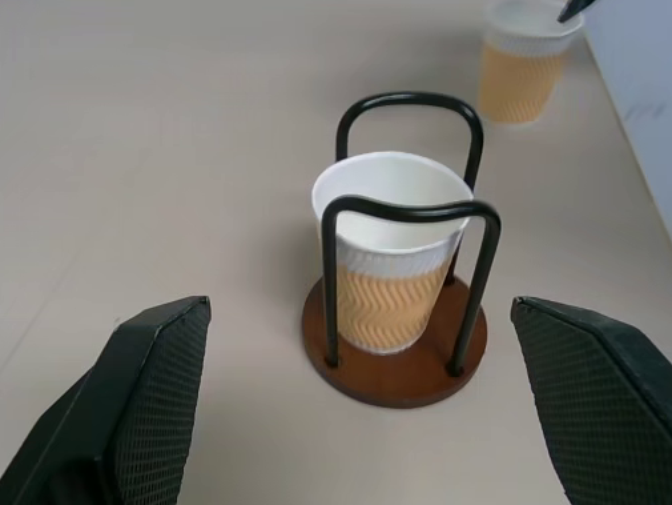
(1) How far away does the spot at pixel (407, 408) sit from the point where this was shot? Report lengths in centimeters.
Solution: 27.1 centimeters
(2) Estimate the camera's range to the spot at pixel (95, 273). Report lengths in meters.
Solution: 0.339 meters
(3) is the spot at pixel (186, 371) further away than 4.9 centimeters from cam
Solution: Yes
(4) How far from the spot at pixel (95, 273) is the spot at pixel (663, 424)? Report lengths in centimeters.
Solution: 33.9 centimeters
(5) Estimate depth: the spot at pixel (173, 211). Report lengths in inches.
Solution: 14.9 inches
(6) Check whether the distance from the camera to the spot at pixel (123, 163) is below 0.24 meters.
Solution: No
